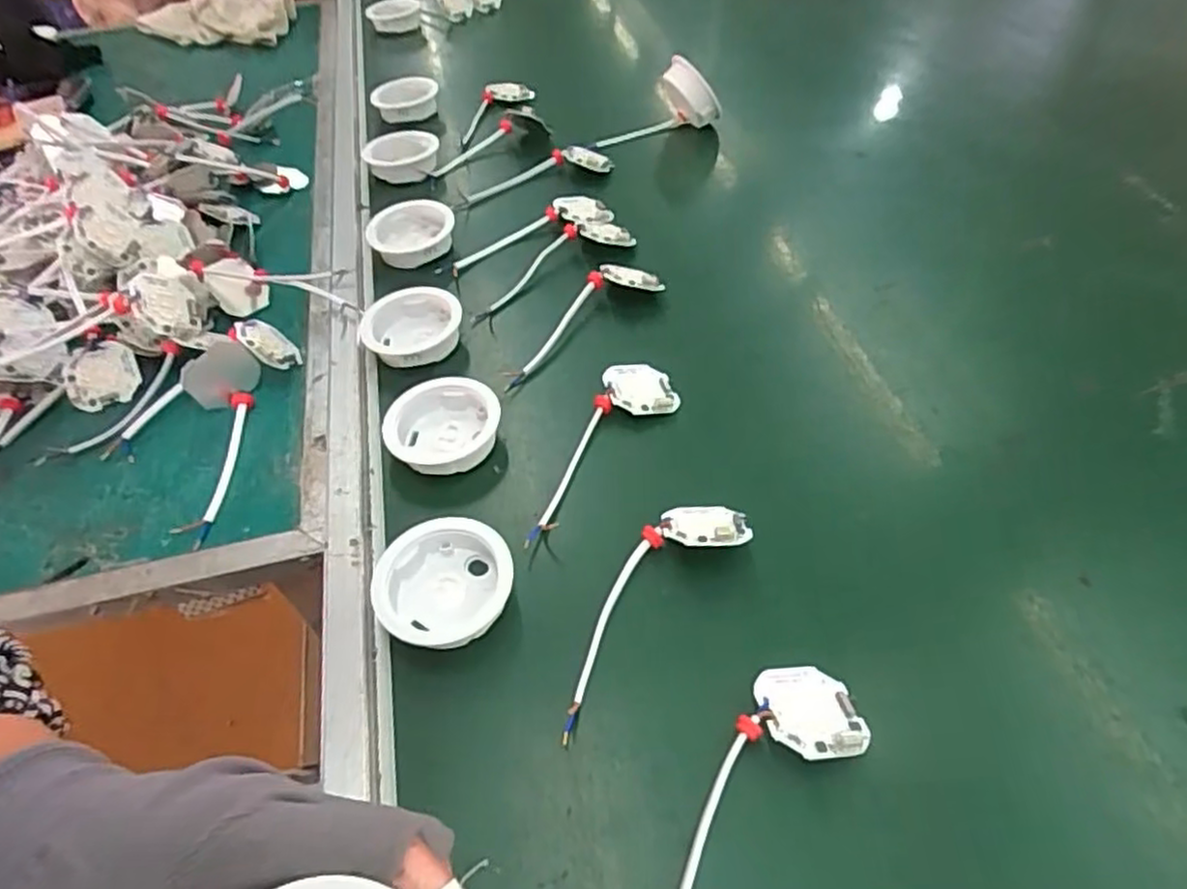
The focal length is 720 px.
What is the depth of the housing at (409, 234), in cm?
61.4
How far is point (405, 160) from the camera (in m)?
0.69
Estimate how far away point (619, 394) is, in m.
0.45
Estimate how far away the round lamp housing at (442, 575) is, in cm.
38.4
